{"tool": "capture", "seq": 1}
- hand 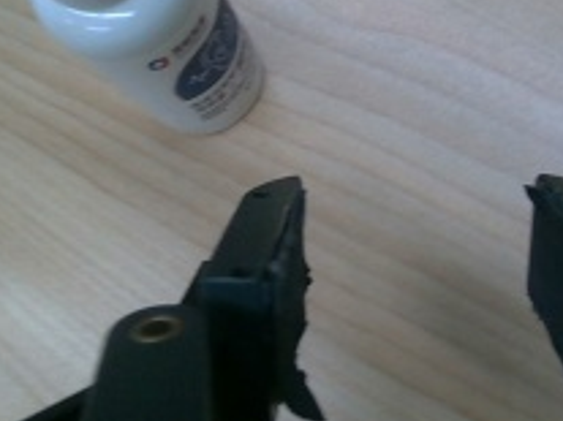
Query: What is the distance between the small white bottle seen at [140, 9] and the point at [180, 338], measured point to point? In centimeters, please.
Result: About 6 centimetres
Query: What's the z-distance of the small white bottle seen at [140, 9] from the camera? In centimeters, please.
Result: About 10 centimetres
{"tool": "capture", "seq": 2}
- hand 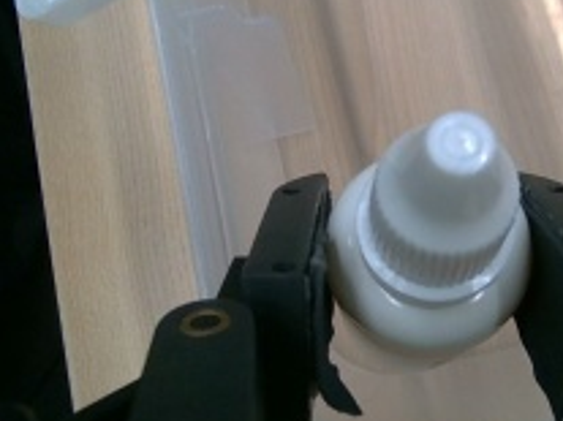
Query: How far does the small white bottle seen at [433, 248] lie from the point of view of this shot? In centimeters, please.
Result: About 7 centimetres
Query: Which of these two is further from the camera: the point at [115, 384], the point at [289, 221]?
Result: The point at [115, 384]
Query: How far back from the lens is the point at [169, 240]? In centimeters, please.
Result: About 22 centimetres
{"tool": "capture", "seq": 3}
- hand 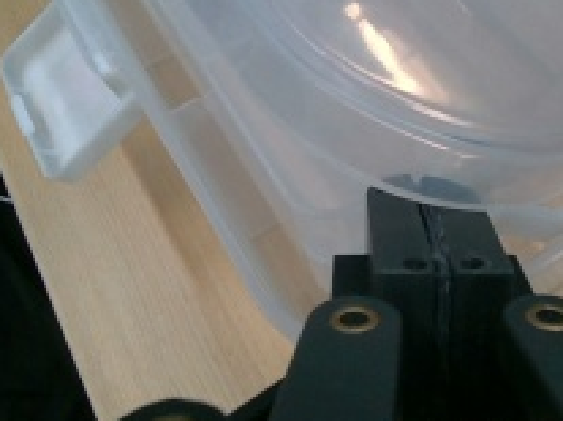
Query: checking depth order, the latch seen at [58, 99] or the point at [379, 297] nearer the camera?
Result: The point at [379, 297]
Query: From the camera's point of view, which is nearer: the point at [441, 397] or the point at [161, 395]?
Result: The point at [441, 397]
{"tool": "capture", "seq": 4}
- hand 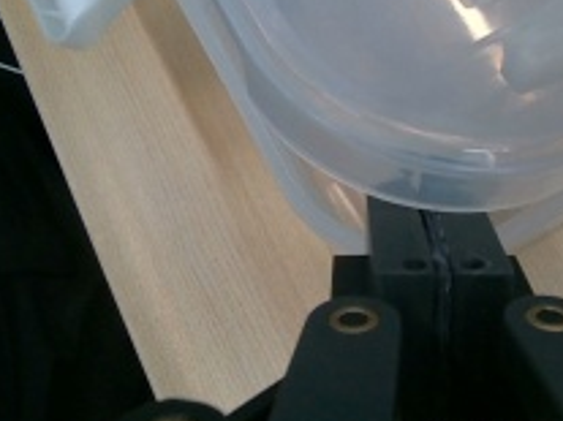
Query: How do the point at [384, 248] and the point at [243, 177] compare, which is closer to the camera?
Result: The point at [384, 248]
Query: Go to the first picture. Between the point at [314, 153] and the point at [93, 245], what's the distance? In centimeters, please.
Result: About 6 centimetres
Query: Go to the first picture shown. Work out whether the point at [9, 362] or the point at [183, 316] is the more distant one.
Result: The point at [9, 362]
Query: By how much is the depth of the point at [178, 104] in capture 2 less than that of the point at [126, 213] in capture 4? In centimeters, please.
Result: 13 centimetres
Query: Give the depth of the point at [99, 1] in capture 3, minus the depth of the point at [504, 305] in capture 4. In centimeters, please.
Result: 14 centimetres
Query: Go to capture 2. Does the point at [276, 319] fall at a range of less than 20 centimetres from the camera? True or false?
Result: True
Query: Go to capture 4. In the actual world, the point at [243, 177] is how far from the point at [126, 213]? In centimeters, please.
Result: About 5 centimetres
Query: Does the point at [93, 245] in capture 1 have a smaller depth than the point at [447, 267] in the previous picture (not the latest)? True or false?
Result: False
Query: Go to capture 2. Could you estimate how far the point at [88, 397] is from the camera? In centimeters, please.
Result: About 22 centimetres
